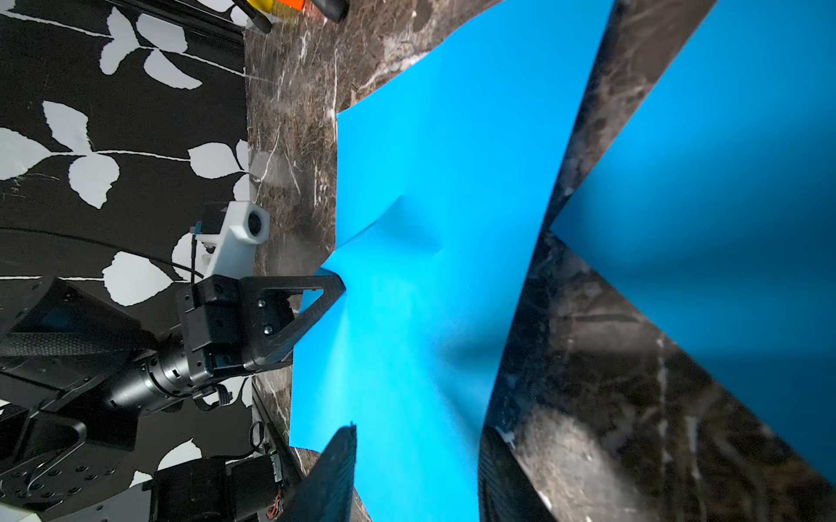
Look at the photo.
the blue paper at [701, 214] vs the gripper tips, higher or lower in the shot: Higher.
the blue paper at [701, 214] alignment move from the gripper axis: Right 71 mm and up 66 mm.
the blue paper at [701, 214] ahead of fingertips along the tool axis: 8 mm.
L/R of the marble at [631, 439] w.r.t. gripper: Right.
